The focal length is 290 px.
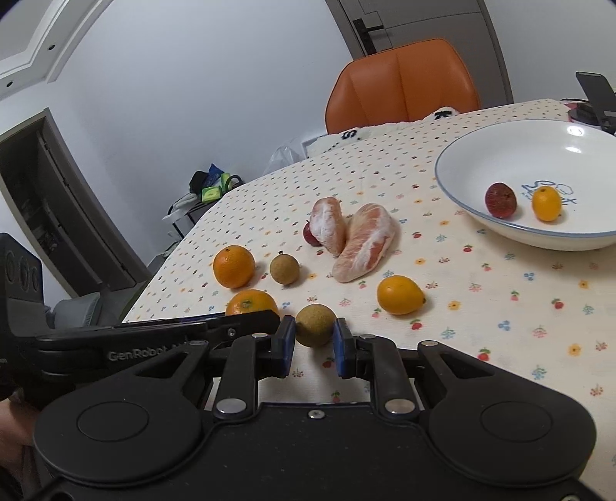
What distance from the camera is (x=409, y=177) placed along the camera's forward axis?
0.30 meters

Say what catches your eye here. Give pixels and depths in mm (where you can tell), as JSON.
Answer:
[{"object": "stand", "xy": [597, 93]}, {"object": "kumquat", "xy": [546, 203], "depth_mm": 151}, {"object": "white bowl", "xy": [520, 154], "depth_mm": 223}, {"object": "red fruit", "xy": [499, 199], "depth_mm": 174}, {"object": "brown longan", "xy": [315, 326], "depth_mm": 142}]

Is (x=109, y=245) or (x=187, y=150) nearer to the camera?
(x=187, y=150)

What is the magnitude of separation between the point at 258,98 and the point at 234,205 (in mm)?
1412

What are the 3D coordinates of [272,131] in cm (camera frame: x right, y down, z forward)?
(-28.0, -77.8, 170.4)

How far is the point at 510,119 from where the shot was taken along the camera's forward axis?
0.33 metres

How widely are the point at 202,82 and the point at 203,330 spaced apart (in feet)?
6.39

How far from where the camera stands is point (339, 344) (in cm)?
10.5

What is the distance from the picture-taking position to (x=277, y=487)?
3.5 cm

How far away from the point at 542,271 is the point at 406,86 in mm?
742

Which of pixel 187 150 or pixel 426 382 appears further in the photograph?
pixel 187 150

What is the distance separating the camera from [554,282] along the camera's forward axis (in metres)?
0.13

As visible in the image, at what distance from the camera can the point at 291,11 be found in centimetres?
120.2

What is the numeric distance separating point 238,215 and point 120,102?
216.5 cm

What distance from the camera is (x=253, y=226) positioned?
38.0 cm

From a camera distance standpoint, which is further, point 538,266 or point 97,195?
point 97,195

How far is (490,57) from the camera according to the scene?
113.7 centimetres

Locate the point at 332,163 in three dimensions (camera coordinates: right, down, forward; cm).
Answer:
(2.5, -15.0, 45.7)
